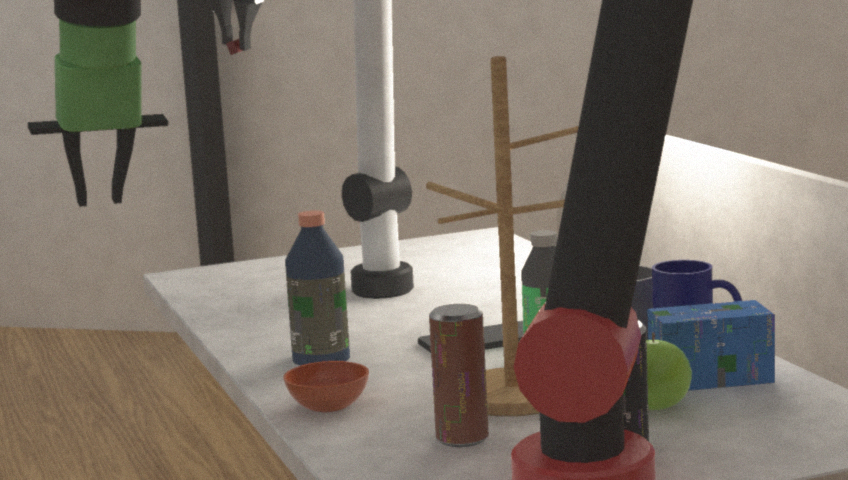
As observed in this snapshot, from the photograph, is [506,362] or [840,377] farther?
[840,377]

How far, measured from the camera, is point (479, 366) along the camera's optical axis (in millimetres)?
1526

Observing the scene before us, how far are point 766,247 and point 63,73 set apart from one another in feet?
3.551

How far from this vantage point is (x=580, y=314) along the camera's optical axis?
1337 millimetres

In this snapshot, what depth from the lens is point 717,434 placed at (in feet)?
5.035

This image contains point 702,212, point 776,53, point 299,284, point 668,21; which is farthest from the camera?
point 776,53

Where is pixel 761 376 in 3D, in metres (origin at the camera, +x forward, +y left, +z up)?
(1.675, -0.361, -0.146)

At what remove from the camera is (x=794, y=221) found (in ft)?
6.730

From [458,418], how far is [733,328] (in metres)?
0.332

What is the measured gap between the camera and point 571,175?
134.9 centimetres

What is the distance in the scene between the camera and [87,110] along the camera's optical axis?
1.413 metres

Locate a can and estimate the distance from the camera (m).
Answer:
(459, 375), 1.518 m

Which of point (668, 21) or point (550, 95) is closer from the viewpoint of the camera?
point (668, 21)

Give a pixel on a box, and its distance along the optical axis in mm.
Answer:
(720, 341), 1661 mm

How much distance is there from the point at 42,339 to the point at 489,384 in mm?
3597

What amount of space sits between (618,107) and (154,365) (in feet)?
11.634

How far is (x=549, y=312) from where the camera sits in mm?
1364

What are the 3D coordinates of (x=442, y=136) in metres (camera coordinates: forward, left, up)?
(4.625, -0.055, 0.305)

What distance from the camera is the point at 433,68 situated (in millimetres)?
4586
